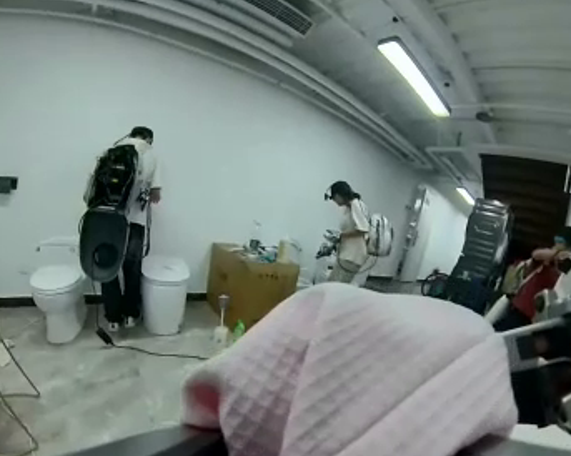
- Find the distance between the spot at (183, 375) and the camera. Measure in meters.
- Maybe 1.336m.
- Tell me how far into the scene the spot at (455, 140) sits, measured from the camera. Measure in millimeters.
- The camera is 3402mm from the spot at (455, 140).
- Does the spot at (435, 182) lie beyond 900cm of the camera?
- Nope.
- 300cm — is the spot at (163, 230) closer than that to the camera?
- Yep.
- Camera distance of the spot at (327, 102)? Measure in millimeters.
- Its depth is about 3111mm.
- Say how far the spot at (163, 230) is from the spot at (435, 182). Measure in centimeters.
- roughly 528.4cm
